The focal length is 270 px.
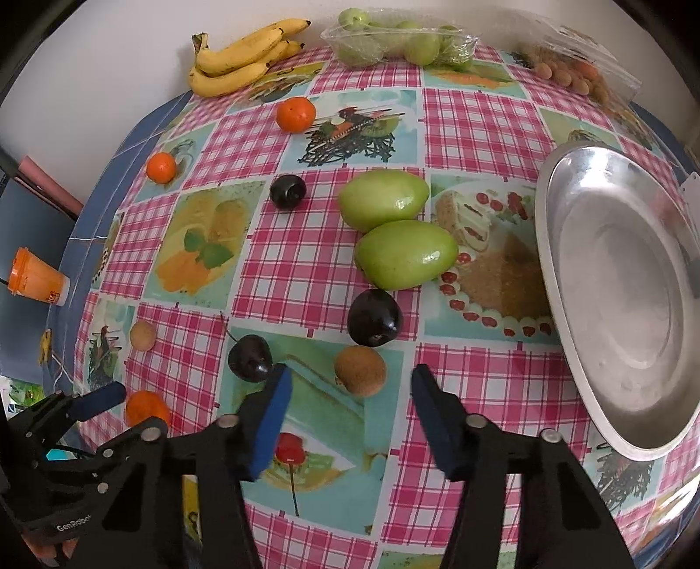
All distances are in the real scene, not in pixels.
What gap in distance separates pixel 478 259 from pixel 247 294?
0.152 m

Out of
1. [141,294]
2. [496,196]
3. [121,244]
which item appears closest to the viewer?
[496,196]

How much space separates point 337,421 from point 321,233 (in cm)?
11.9

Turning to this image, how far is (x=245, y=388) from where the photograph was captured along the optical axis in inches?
6.12

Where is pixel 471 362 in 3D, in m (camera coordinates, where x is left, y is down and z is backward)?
(-0.067, 0.034, -0.133)

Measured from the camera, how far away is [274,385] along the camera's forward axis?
0.314 ft

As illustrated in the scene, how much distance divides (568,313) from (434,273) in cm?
9.3

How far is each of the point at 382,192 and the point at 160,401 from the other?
0.680 ft

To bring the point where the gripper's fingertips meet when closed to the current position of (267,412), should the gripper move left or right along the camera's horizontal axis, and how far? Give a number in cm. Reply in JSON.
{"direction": "left", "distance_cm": 2.9}

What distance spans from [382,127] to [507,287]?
0.166m

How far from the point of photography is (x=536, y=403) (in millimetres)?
117

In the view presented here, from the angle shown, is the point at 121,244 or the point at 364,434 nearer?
the point at 364,434

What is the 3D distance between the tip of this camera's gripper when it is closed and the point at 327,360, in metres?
0.026

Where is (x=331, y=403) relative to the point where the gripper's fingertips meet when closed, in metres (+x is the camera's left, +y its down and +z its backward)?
(0.011, 0.021, -0.013)

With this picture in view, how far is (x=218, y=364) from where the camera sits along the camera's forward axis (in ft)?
0.540

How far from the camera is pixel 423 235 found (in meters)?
0.127

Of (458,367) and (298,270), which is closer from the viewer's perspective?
(458,367)

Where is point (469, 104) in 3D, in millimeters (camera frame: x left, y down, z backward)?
(-115, -187, -187)

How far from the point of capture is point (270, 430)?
0.269ft

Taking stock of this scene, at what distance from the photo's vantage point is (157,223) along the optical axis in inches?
9.11

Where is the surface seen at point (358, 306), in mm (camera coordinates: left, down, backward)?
(-5, 3, -136)

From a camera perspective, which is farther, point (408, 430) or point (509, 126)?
point (509, 126)

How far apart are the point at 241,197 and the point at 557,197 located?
0.805 ft

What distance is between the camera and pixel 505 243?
147 millimetres

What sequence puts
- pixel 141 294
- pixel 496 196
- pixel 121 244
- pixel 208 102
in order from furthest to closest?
pixel 208 102 > pixel 121 244 > pixel 141 294 > pixel 496 196

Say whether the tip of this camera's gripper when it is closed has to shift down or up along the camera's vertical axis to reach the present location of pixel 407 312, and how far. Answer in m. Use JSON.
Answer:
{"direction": "up", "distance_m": 0.030}

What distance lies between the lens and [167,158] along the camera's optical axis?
0.229m
